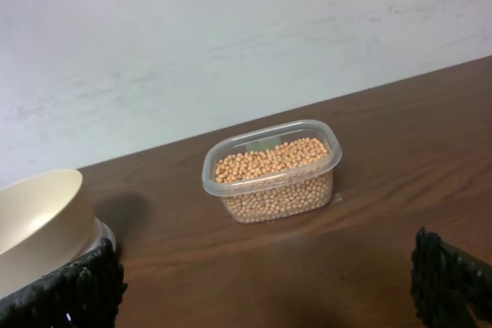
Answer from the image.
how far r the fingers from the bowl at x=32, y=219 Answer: ~41.8 cm
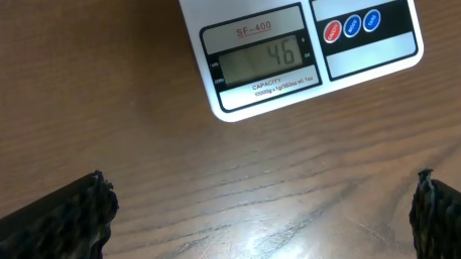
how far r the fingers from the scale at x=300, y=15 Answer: ~14.0 cm
